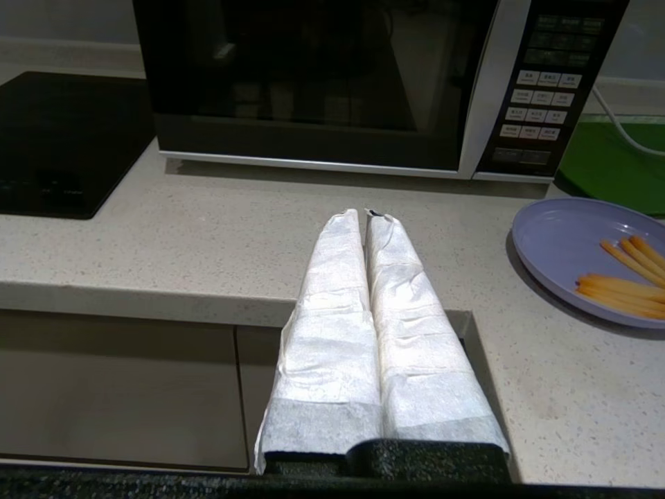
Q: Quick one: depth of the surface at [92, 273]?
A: The surface at [92, 273] is at a depth of 416 millimeters.
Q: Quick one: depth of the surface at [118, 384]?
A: The surface at [118, 384] is at a depth of 505 millimeters.
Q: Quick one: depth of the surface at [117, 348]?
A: The surface at [117, 348] is at a depth of 462 millimeters.
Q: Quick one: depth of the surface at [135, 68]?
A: The surface at [135, 68] is at a depth of 831 millimeters.
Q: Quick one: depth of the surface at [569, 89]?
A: The surface at [569, 89] is at a depth of 491 millimeters.
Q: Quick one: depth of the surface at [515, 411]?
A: The surface at [515, 411] is at a depth of 338 millimeters.
